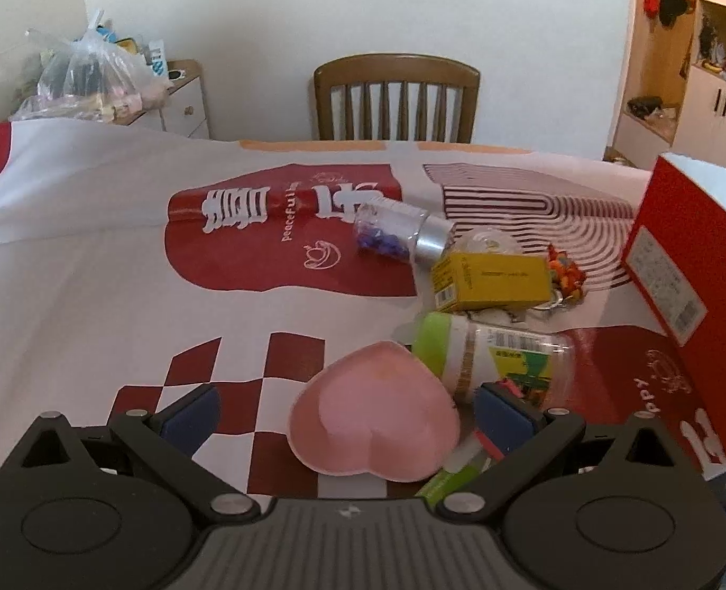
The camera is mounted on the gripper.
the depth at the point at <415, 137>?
108.7cm
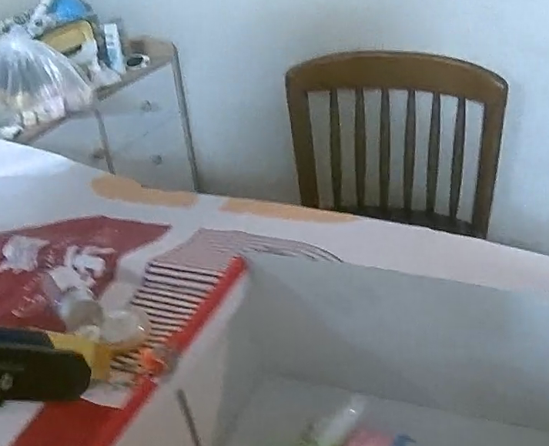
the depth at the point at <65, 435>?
39.7cm
